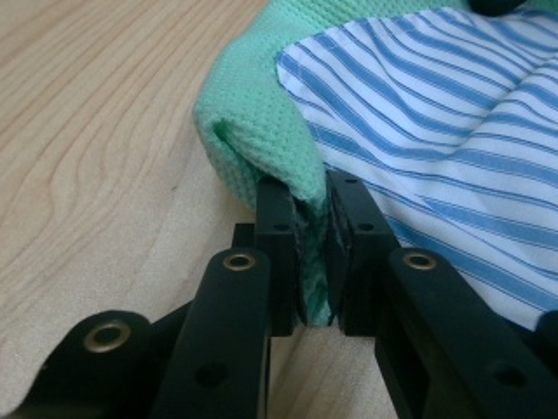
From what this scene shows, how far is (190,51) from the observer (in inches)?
5.69

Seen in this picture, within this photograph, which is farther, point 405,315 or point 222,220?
point 222,220

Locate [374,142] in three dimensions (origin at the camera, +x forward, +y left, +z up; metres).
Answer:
(0.115, -0.029, 0.020)

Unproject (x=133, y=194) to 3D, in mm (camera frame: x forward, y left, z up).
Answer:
(118, 45, 5)

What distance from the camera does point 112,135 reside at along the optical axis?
126mm

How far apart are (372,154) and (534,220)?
0.04 metres

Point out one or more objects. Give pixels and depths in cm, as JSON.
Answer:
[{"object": "green cloth", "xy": [260, 131], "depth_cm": 8.9}]

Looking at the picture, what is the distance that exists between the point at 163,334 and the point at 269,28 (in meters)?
0.11

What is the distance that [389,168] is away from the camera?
10.9 centimetres

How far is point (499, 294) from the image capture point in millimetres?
91

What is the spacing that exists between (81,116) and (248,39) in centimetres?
6.2

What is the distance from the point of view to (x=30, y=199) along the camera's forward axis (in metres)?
0.12

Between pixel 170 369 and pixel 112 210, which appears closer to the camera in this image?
pixel 170 369

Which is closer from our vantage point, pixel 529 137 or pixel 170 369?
pixel 170 369

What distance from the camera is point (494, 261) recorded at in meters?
0.09

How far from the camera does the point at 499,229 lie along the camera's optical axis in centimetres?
9.7

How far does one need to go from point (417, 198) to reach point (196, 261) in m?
0.07

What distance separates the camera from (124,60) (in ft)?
0.46
